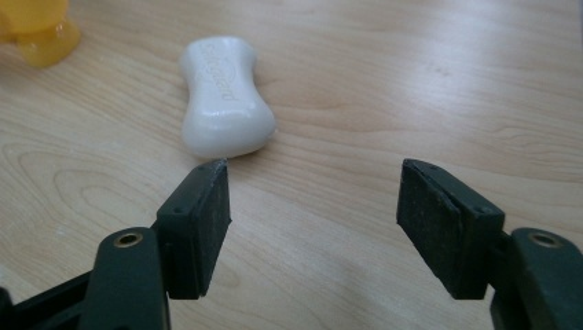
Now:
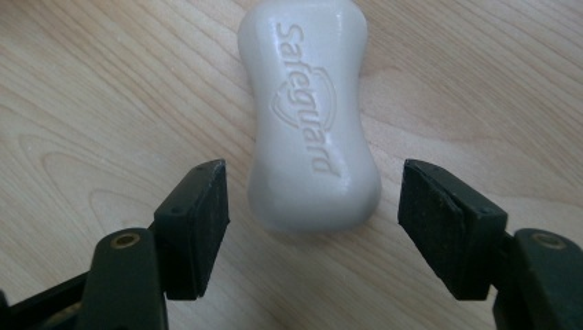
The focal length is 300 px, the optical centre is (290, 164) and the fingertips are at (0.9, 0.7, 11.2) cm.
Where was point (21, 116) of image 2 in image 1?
[9, 133]
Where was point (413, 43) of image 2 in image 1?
[288, 68]
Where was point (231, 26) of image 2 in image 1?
[176, 73]
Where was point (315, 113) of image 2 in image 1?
[222, 76]
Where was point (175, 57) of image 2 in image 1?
[137, 90]
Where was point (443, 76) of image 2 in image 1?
[311, 80]
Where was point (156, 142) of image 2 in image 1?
[117, 135]
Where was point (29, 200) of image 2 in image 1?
out of view
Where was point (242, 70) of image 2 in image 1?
[183, 91]
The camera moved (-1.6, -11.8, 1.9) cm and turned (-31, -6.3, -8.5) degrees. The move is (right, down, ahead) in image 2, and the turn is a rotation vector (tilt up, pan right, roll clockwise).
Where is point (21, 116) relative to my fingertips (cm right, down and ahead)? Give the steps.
Match in image 1: (9, 133)
Lens distortion: small
Without the rotation = (9, 133) rotated by (31, 6.3, 8.5) degrees = (22, -98)
Parallax in y = -98 - 116 = -214 px
Pixels from centre = -98 - 164 = -262 px
Depth = (focal length * move down - pixels from centre * move ahead) / parallax = (300 * (-11.8) - (-262) * 1.9) / (-214) = (-3540 - (-497.8)) / (-214) = -3042.2 / (-214) = 14.2 cm
Right of the camera ≈ -12.9 cm
Down from the camera ≈ -2.3 cm
Offset = (right, down, depth) - fingertips = (-12.9, -2.3, 14.2) - (0.9, 0.7, 11.2) = (-13.8, -3.0, 3.0) cm
Between the fingers? no
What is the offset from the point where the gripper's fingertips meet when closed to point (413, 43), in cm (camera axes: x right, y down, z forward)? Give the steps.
Match in image 1: (288, 68)
Lens distortion: small
Without the rotation = (288, 68) rotated by (31, 6.3, 8.5) degrees = (365, -176)
Parallax in y = -176 - 43 = -219 px
Pixels from centre = -176 - 164 = -340 px
Depth = (focal length * move down - pixels from centre * move ahead) / parallax = (300 * (-11.8) - (-340) * 1.9) / (-219) = (-3540 - (-646)) / (-219) = -2894 / (-219) = 13.2 cm
Right of the camera = (x - centre x) * depth / focal length = (413 - 290) * 13.2 / 300 = 5.4 cm
Down from the camera = (y - centre y) * depth / focal length = (43 - 164) * 13.2 / 300 = -5.3 cm
Offset = (right, down, depth) - fingertips = (5.4, -5.3, 13.2) - (0.9, 0.7, 11.2) = (4.5, -6.0, 2.0) cm
Between the fingers? no
